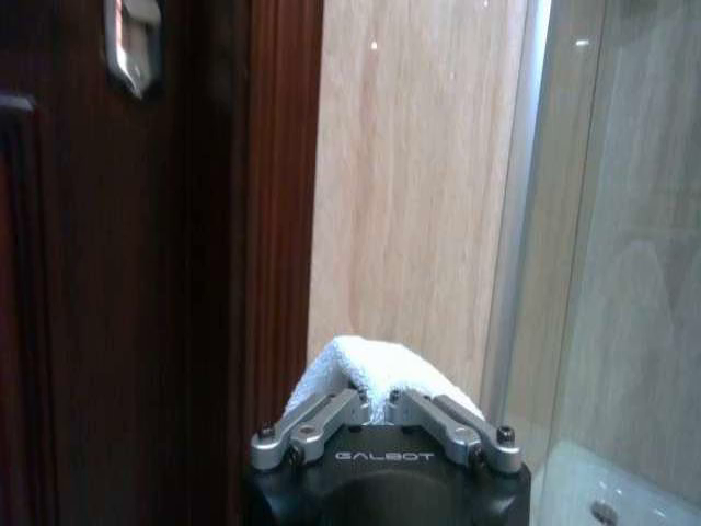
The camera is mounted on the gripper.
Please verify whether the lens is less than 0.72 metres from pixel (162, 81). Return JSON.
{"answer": true}
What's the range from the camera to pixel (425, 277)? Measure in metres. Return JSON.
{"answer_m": 0.496}
